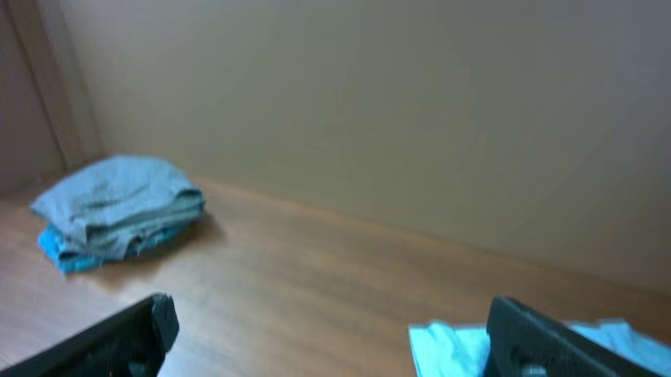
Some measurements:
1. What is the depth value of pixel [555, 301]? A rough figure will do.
55cm.
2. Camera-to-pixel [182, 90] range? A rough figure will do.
77cm.
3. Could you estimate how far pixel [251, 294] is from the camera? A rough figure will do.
54cm.
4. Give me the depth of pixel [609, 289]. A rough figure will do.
58cm.
